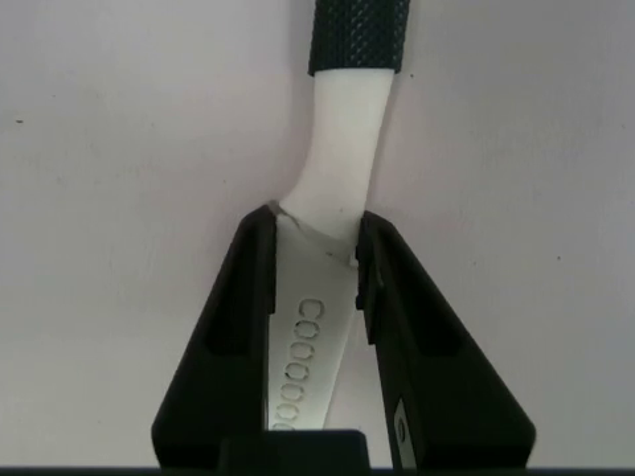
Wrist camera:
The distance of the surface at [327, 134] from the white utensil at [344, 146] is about 0.005 m.
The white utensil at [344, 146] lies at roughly 0.107 m from the camera.
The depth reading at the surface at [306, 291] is 0.122 m.
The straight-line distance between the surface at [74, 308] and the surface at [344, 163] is 0.090 m.
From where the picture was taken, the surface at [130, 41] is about 0.102 m away.
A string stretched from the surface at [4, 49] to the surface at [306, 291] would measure 0.098 m.
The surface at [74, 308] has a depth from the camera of 0.124 m.
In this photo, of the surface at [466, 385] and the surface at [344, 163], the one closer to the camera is the surface at [466, 385].
